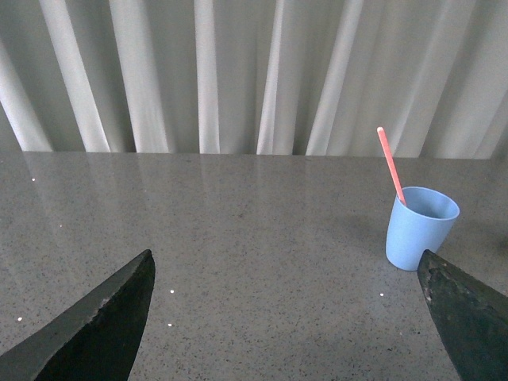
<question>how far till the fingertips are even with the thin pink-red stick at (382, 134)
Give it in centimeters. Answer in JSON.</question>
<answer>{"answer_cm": 26.4}</answer>
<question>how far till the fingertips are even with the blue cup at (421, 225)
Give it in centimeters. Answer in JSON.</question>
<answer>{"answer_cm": 24.1}</answer>
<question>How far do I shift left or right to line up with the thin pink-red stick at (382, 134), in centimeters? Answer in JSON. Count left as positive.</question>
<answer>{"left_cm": -13.6}</answer>
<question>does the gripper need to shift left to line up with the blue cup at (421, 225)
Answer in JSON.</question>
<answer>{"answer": false}</answer>
